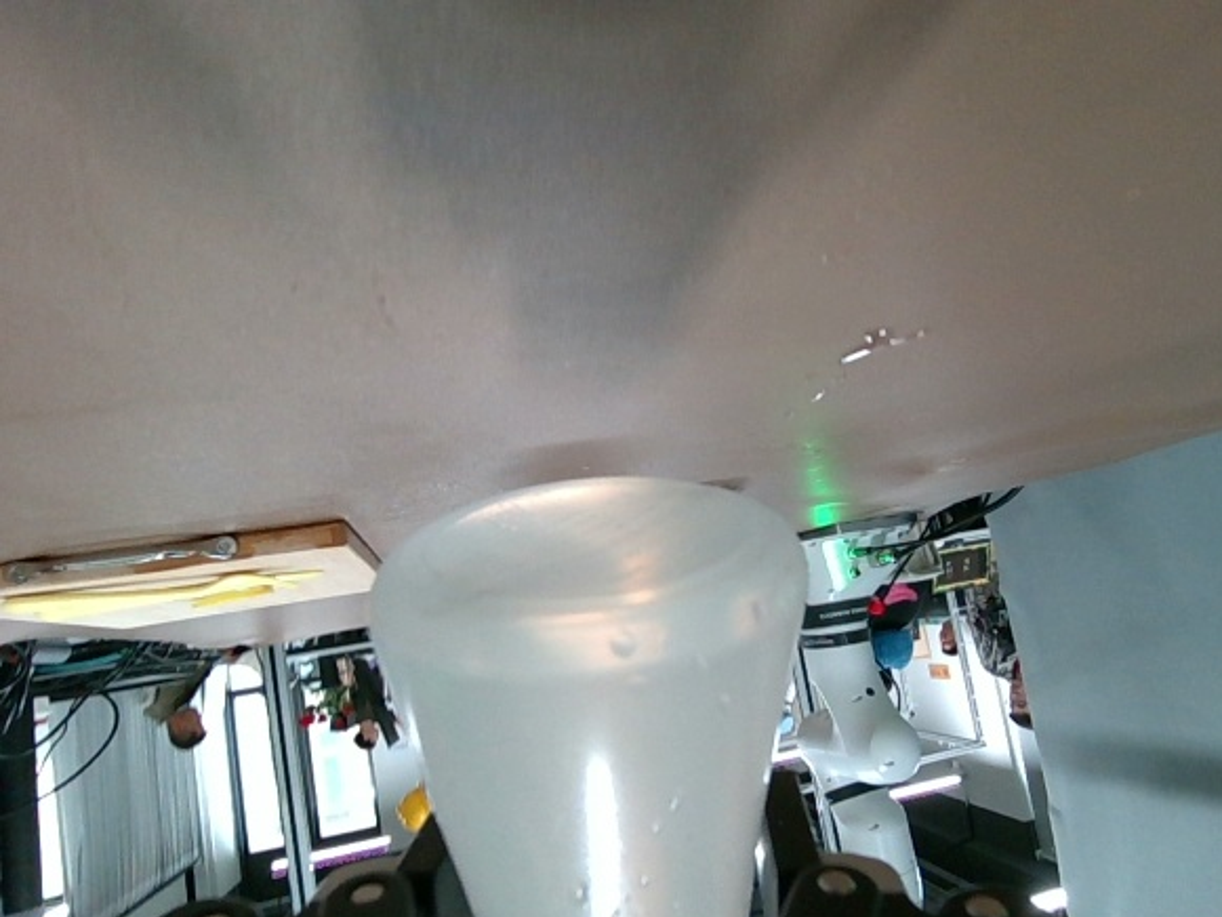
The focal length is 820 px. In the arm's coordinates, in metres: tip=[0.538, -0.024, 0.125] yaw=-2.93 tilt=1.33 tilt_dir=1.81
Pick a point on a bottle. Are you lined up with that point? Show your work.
Bottle: at (598, 695)
Spot straight below the gripper: (538, 200)
Error right in the picture ≈ 0.005 m
Error up in the picture ≈ 0.064 m, ignoring height (the point only appears below the landing spot because of the viewpoint)
Picture right, in the arm's axes = (cos(yaw), sin(yaw)) = (cos(-2.93), sin(-2.93)) = (-0.978, -0.210)
Picture up, in the arm's axes = (-sin(yaw), cos(yaw)) = (0.210, -0.978)
Move = error right × picture right + error up × picture up = 0.005 × (-0.978, -0.210) + 0.064 × (0.210, -0.978) = (0.009, -0.064) m
New position = tip + move = (0.538, -0.024) + (0.009, -0.064) = (0.547, -0.088) m
Length of the move = √(0.009² + (-0.064)²) = 0.065 m
Lined up (within 0.02 m)? 0.065 ≥ 0.02, so no
